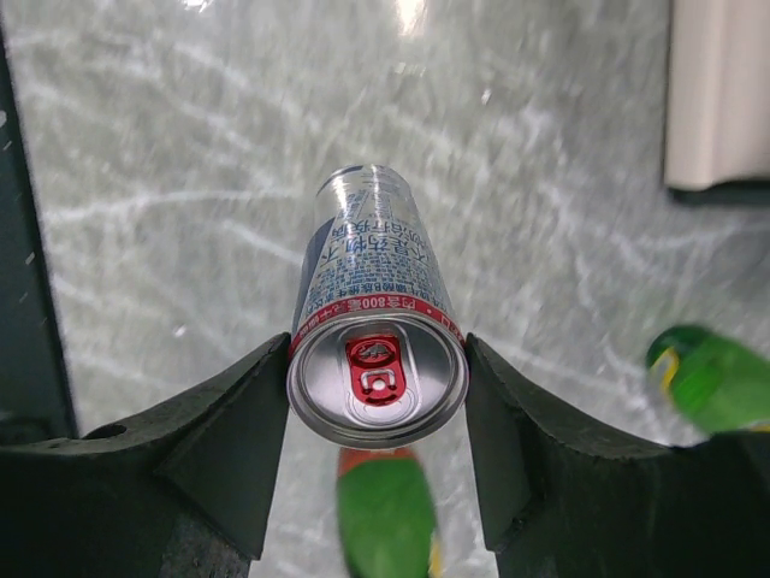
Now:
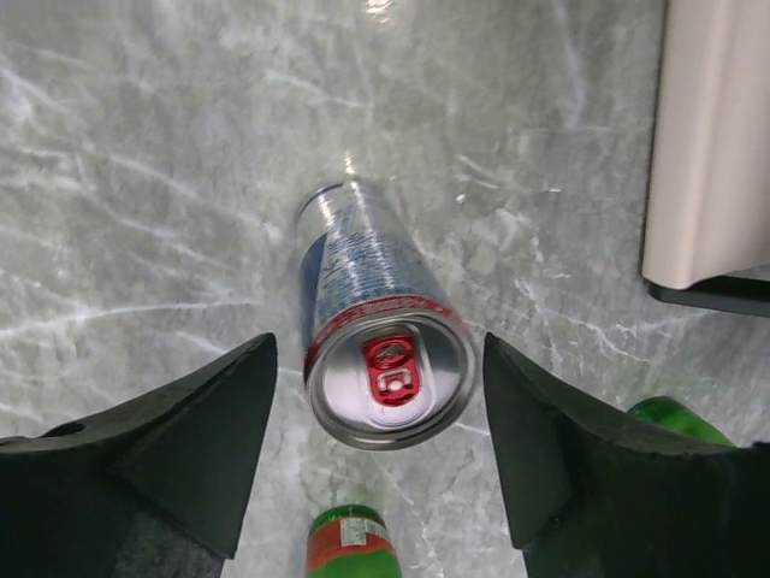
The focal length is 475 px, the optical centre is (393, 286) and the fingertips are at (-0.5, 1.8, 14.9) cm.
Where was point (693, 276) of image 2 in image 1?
[715, 177]
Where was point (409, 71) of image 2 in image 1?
out of view
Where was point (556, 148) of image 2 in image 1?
[576, 47]
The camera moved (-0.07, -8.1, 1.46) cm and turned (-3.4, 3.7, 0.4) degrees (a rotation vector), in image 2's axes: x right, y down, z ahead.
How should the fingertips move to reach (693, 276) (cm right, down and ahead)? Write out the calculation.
Same point in image 1: (715, 177)
Lens distortion: small
Corrected for the turn = (715, 177) rotated by (3.4, -3.7, -0.4) degrees = (676, 150)
Shift in y = 150 - 276 = -126 px
Pixels from centre = 150 - 286 = -136 px
Depth = (focal length * move down - pixels from centre * move ahead) / shift = (475 * (-8.1) - (-136) * 1.46) / (-126) = (-3847.5 - (-198.56)) / (-126) = -3648.94 / (-126) = 29.0 cm
Right of the camera ≈ 18.5 cm
Down from the camera ≈ -0.6 cm
Offset = (right, down, depth) - fingertips = (18.5, -0.6, 29.0) - (-0.5, 1.8, 14.9) = (19.0, -2.4, 14.1) cm
Between the fingers? no
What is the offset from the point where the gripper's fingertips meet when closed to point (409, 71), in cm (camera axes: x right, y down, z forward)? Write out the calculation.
Same point in image 1: out of view, so can't triangulate
Estimated depth ≈ 22.5 cm
Right of the camera = (x - centre x) * depth / focal length = (409 - 393) * 22.5 / 475 = 0.8 cm
Down from the camera = (y - centre y) * depth / focal length = (71 - 286) * 22.5 / 475 = -10.2 cm
Offset = (right, down, depth) - fingertips = (0.8, -10.2, 22.5) - (-0.5, 1.8, 14.9) = (1.3, -12.0, 7.6) cm
Between the fingers? no
